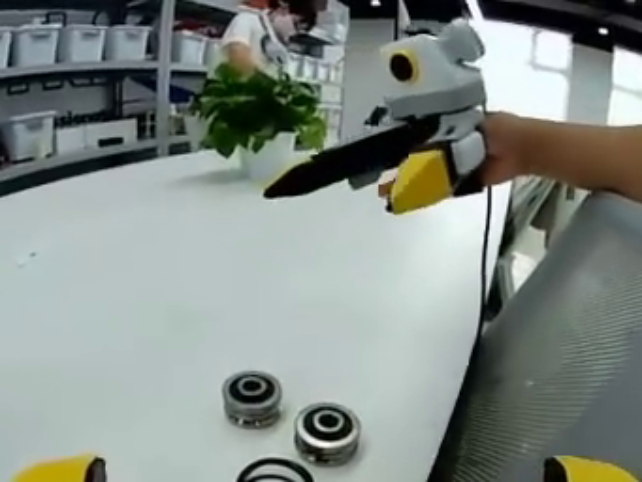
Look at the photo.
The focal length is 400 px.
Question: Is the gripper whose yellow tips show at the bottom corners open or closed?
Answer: It is open.

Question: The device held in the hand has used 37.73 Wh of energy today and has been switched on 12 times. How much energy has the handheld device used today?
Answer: It has used 37.73 Wh today.

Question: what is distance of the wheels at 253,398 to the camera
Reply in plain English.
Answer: Looking through the camera, the wheels at 253,398 is about 248 millimetres away.

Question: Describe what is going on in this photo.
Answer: A hand holds a grey, black and yellow device over a large white table with round metal parts near the front. Behind it are some greenery, shelves of white bins and another person.

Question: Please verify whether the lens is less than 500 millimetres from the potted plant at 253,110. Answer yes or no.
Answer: no

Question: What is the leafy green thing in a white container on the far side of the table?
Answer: It is a potted plant.

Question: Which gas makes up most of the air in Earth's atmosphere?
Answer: Nitrogen

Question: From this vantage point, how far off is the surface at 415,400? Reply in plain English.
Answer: The surface at 415,400 appears at a camera distance of 279 millimetres.

